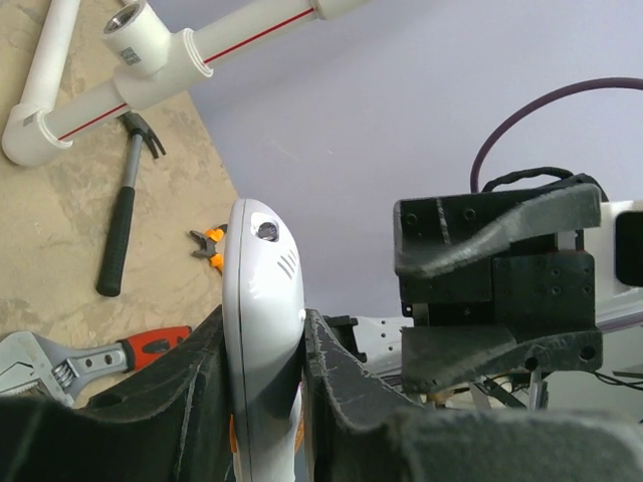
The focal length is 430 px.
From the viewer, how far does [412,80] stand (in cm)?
71.1

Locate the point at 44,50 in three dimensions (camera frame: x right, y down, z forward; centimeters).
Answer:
(-25.5, -17.5, 37.9)

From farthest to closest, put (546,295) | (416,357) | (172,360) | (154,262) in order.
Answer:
1. (154,262)
2. (546,295)
3. (416,357)
4. (172,360)

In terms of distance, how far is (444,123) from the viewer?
2.386ft

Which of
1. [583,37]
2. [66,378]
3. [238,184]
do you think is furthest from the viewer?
[238,184]

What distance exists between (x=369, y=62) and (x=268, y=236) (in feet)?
2.20

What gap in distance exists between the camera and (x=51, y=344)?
0.30m

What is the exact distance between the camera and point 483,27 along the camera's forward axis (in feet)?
2.21

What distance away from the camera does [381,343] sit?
0.53 m

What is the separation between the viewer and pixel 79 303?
348 millimetres

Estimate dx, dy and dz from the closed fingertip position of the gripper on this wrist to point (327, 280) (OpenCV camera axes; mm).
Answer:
(27, 53, 710)

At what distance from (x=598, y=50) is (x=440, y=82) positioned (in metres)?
0.23

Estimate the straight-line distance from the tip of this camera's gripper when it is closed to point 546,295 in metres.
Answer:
0.16

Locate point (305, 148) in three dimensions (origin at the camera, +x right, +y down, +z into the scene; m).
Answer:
(-0.029, -0.165, 0.769)

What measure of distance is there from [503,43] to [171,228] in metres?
0.57

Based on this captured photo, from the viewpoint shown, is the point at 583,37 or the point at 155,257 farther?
the point at 583,37

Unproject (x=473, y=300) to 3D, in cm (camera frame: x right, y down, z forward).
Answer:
(8.4, 3.3, 24.5)

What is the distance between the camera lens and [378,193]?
30.78 inches

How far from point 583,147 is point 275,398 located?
76.9cm

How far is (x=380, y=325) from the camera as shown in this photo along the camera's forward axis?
1.804ft

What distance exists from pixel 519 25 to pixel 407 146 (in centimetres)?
23.7

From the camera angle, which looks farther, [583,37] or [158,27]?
[583,37]

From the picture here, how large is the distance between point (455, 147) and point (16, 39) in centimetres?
62.1

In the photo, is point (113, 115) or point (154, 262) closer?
point (113, 115)

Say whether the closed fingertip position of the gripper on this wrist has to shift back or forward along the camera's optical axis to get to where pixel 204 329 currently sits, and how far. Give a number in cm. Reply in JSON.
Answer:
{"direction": "back", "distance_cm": 3.2}

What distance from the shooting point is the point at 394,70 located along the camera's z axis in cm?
70.9

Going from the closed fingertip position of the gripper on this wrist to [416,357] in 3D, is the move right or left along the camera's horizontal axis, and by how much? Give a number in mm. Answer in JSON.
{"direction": "right", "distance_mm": 61}
